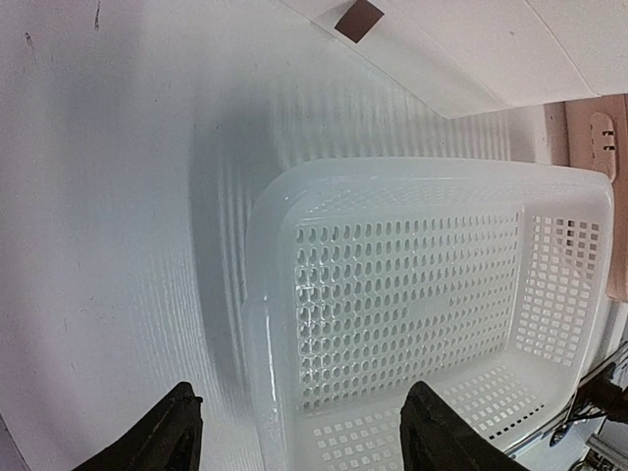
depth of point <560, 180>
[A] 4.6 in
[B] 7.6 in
[B] 7.6 in
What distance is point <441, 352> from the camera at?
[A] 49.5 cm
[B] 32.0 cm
[B] 32.0 cm
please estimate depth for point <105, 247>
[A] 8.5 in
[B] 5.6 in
[A] 8.5 in
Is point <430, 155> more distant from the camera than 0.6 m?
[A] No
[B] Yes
[A] No
